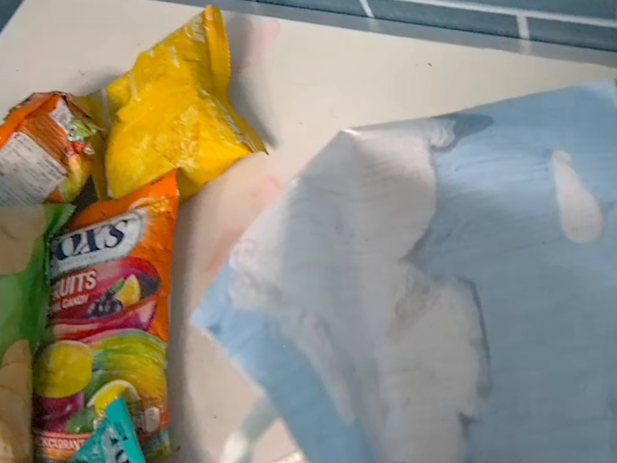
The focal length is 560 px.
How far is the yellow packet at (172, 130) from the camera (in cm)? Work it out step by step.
Real size ≈ 10.3 cm
Edges: (147, 52), (193, 194)
Apparent size = √((193 − 147)² + (194 − 52)²) = 149 px
Distance from the camera = focal length × real size ÷ apparent size = 560 × 10.3 ÷ 149 = 38.7 cm
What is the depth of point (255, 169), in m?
0.388
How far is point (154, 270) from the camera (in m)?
0.345
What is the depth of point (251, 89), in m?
0.422
